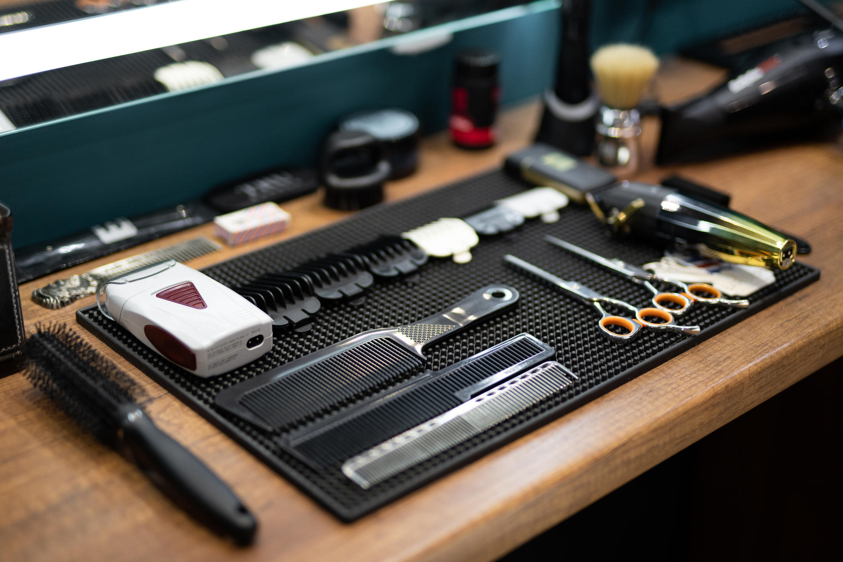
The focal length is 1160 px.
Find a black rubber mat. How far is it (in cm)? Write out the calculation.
Pixel: (466, 343)
Opposite edges: (127, 358), (815, 272)
Size in pixels = sqrt((815 - 127)**2 + (358 - 272)**2) = 693 px
Physical size ~ 43.0 cm
Distance = focal length * physical size / size in pixels = 1160 * 43.0 / 693 = 72.0 cm
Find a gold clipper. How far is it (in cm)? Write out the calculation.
Pixel: (690, 225)
Opposite edges: (586, 194), (795, 255)
Size in pixels = sqrt((795 - 586)**2 + (255 - 194)**2) = 218 px
Physical size ~ 14.5 cm
Distance = focal length * physical size / size in pixels = 1160 * 14.5 / 218 = 77.2 cm
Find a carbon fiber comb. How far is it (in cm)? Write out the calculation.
Pixel: (352, 366)
Opposite edges: (228, 411), (517, 295)
Size in pixels = sqrt((517 - 228)**2 + (411 - 295)**2) = 311 px
Physical size ~ 17.9 cm
Distance = focal length * physical size / size in pixels = 1160 * 17.9 / 311 = 66.8 cm
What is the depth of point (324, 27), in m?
0.881
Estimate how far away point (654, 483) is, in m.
0.938
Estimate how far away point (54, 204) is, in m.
0.793
